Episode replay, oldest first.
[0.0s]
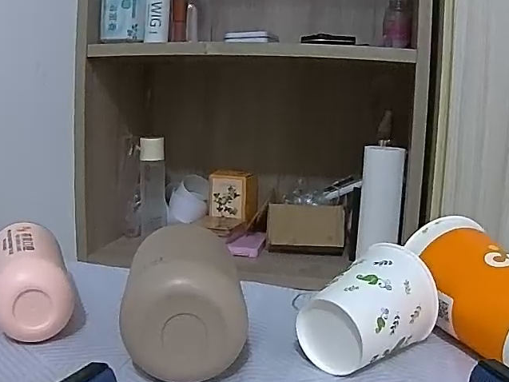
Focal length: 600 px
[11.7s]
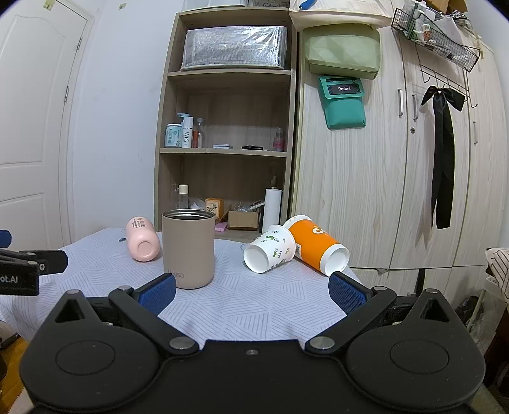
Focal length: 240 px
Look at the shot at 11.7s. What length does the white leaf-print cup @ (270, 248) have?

about 3.9in

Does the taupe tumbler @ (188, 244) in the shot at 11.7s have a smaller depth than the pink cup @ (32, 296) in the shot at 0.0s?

yes

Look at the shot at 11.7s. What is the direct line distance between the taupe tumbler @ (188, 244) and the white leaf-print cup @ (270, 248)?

about 5.7in

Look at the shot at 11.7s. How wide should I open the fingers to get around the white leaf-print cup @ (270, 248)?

about 2.4in

